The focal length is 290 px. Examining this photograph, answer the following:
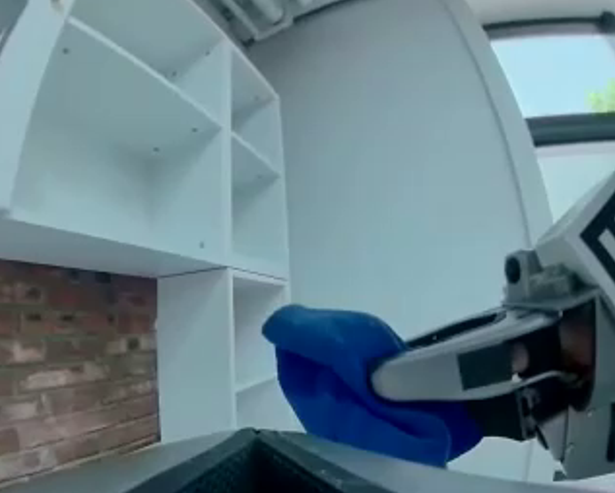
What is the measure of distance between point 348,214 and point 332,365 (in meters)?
1.003

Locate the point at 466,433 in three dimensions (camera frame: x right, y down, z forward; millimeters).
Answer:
(98, 104, 143)

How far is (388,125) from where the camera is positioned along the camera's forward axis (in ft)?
3.778

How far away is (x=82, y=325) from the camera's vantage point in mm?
513

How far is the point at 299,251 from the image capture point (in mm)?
1161

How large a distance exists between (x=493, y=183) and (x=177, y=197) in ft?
3.323

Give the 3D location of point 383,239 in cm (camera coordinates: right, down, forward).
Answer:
(27.1, -2.7, 106.2)

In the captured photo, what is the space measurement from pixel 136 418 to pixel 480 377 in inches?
31.18

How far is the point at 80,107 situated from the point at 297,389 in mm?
652

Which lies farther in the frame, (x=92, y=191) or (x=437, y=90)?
(x=437, y=90)

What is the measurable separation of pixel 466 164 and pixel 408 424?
42.89 inches

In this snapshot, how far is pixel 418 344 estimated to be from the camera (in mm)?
187

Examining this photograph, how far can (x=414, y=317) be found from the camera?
96.2cm

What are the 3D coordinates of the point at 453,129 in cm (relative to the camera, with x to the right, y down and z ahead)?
(55.0, -44.4, 106.1)

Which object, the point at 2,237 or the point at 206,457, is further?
the point at 2,237

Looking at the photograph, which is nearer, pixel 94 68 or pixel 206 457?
pixel 206 457

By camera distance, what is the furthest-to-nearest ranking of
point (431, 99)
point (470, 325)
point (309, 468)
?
point (431, 99) → point (470, 325) → point (309, 468)

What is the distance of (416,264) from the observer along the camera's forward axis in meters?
1.002

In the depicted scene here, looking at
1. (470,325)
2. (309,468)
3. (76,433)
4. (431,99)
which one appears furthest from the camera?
(431,99)

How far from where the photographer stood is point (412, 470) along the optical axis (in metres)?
0.068

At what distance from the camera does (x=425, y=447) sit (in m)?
0.139

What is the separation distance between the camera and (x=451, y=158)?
41.06 inches

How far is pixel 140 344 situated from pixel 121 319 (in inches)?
3.65
